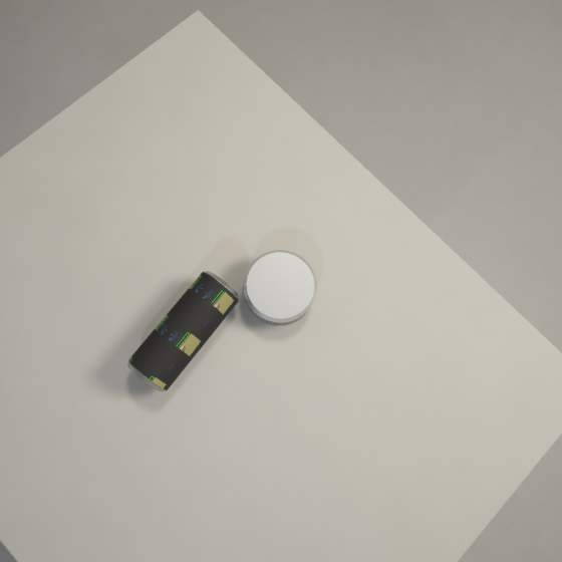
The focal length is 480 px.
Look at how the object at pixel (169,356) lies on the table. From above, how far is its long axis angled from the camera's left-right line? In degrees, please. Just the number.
53
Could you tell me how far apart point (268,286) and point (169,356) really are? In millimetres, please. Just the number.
132
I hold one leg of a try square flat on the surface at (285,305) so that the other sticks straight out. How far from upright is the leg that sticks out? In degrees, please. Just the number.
0
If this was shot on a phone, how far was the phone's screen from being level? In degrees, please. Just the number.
14
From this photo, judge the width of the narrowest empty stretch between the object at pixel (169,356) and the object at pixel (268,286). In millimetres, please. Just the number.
6
